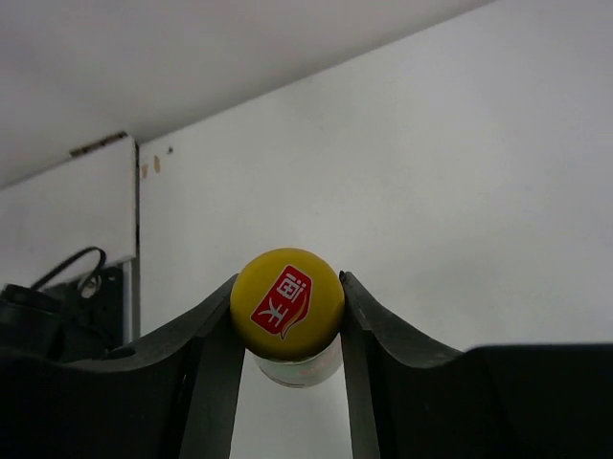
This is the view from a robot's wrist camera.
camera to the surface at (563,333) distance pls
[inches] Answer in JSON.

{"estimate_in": 10.9}

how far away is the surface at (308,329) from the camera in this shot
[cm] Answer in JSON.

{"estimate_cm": 10.2}

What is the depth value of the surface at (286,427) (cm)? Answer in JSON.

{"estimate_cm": 30.4}

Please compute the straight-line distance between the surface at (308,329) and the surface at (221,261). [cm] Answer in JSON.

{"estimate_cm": 30.5}

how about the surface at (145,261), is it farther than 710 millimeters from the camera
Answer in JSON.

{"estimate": false}

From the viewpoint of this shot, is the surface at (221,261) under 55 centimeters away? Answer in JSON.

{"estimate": true}

